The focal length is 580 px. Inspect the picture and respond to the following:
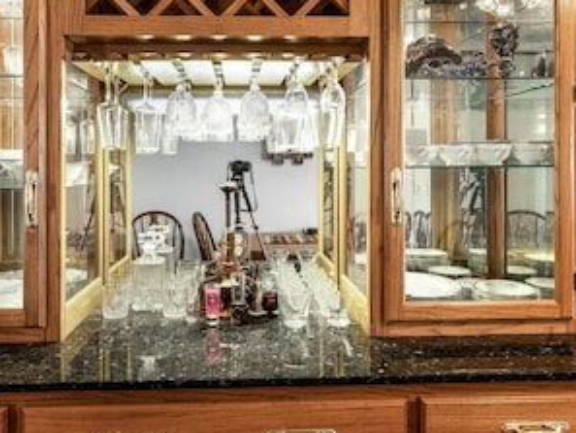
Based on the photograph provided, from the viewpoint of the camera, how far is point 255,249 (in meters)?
2.22

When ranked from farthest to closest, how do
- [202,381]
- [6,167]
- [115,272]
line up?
[115,272] > [6,167] > [202,381]

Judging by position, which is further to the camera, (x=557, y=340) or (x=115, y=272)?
(x=115, y=272)

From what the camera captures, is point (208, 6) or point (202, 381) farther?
point (208, 6)

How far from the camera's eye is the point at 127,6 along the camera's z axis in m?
1.49

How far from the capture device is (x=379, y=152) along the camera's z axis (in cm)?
158

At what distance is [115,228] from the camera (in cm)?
222

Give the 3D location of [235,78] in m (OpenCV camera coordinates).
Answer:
(-0.21, -0.54, 2.24)

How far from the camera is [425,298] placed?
1.66 metres

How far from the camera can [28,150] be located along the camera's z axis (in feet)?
4.86

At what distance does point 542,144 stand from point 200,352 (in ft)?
3.62

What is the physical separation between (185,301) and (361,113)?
78 centimetres

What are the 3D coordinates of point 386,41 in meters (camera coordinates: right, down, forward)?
(0.26, -0.47, 1.55)

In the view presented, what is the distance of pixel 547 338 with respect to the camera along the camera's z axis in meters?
1.64

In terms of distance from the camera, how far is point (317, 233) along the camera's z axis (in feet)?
8.28

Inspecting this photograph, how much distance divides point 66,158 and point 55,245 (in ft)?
0.83

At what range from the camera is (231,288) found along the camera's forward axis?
1.77m

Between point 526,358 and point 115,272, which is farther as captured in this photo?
point 115,272

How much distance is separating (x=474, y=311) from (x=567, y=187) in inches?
16.7

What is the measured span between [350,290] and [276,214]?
2.65 feet

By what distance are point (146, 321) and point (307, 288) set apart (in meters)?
0.51

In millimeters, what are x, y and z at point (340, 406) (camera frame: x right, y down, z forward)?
(112, 415, 1325)

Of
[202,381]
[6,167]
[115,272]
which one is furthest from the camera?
[115,272]
